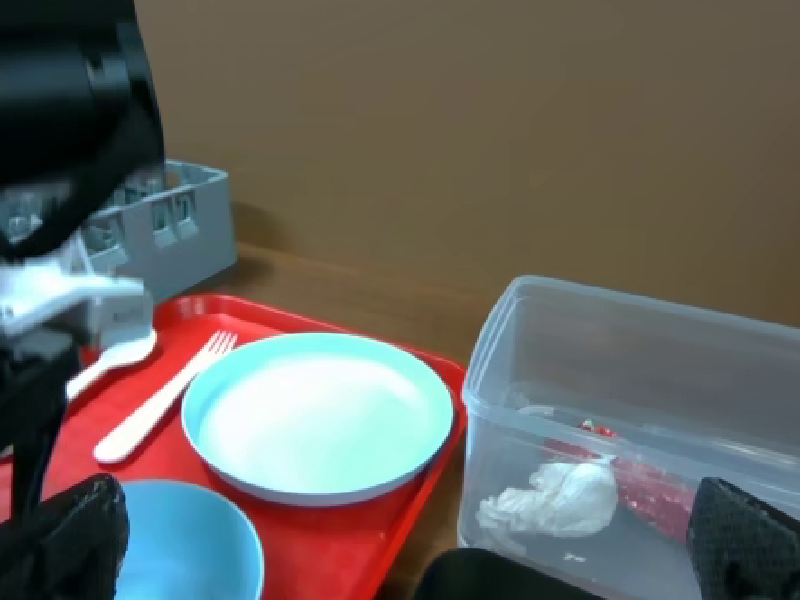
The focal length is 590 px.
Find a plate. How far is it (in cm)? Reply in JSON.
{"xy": [318, 411], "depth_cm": 42.1}
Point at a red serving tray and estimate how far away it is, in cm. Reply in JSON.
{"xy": [331, 546], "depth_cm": 31.7}
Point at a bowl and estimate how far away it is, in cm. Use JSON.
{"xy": [194, 561], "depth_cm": 28.5}
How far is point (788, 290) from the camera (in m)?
0.531
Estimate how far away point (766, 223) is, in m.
0.518
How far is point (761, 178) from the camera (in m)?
0.507
